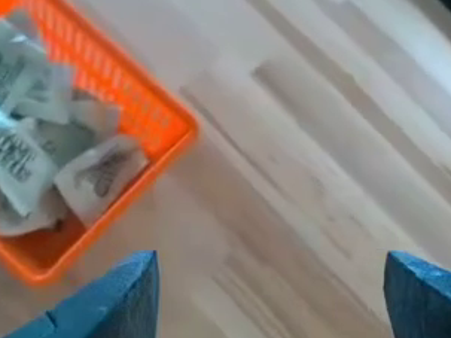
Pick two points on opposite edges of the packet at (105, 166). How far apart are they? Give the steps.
Physical size ≈ 5.1 cm
Opposite edges: (68, 204), (132, 140)
Size in pixels = √((132 − 68)² + (204 − 140)²) = 91 px
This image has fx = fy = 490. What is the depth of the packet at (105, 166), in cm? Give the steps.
Depth = focal length × physical size / size in pixels = 490 × 5.1 / 91 = 27.5 cm
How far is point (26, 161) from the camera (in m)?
0.24
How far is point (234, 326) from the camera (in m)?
0.28
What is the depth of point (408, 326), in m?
0.09
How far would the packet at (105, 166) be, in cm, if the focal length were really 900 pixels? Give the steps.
Depth = focal length × physical size / size in pixels = 900 × 5.1 / 91 = 50.4 cm
